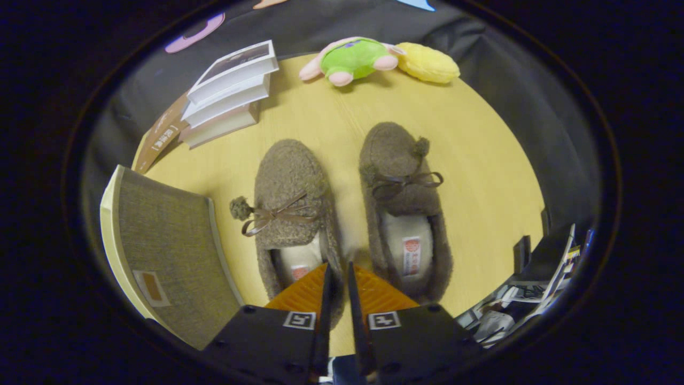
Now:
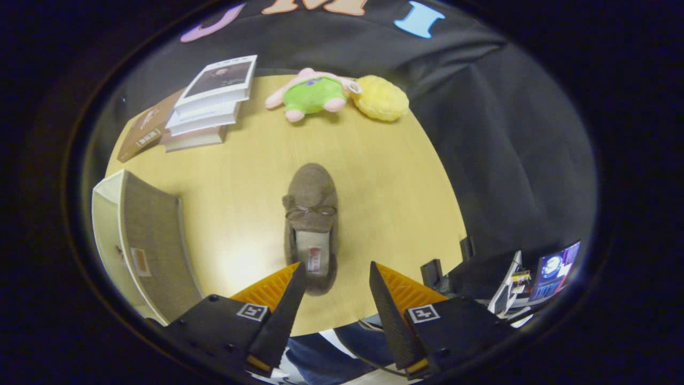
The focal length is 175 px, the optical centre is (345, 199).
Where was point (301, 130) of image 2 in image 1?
[352, 96]
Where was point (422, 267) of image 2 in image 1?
[515, 246]
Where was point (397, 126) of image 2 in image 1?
[453, 89]
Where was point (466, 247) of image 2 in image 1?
[546, 220]
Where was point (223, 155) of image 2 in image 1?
[260, 136]
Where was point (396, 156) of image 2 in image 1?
[466, 119]
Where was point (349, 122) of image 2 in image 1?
[403, 86]
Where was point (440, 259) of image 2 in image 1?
[529, 235]
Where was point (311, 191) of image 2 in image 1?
[400, 155]
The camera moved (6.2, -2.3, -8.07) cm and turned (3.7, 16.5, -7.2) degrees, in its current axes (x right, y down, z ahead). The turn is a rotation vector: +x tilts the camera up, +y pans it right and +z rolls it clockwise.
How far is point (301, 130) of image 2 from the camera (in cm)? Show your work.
Same point in image 1: (352, 96)
Lens distortion: too large to triangulate
Depth by eye ~ 36.9 cm
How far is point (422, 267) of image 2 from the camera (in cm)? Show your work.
Same point in image 1: (515, 246)
Lens distortion: too large to triangulate
Depth by eye ~ 35.8 cm
